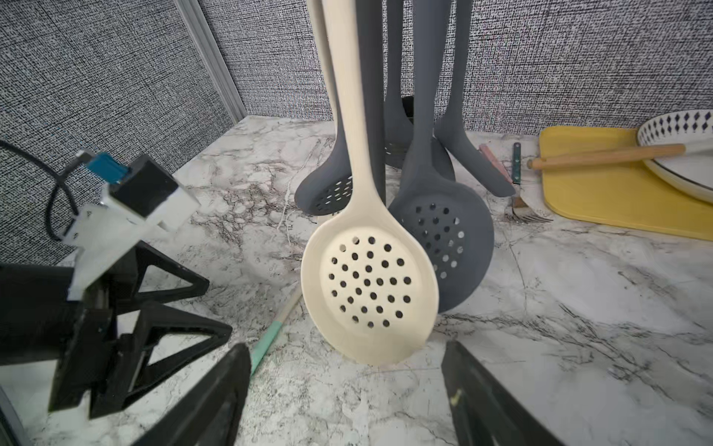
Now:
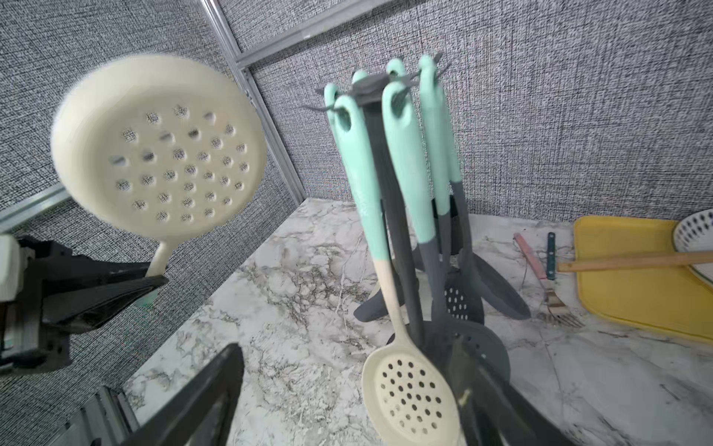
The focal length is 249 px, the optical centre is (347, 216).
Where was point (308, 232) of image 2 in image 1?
[247, 149]
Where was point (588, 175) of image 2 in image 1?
[562, 79]
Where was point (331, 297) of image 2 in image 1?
[272, 213]
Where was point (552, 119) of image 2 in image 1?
[539, 1]
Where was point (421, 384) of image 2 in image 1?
[385, 263]
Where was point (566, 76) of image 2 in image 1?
out of view
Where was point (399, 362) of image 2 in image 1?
[355, 241]
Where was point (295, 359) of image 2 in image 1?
[223, 281]
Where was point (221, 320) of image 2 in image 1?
hidden
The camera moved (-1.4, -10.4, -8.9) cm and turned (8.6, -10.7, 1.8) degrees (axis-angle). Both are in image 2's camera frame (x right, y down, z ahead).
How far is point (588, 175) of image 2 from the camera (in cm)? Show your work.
Same point in image 1: (562, 79)
Lens distortion: small, but non-square pixels can throw off triangulation
Depth by eye ≈ 48.1 cm
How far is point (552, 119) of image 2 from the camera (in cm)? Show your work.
Same point in image 1: (539, 1)
Lens distortion: small, but non-square pixels can throw off triangulation
Depth by eye ≈ 46.3 cm
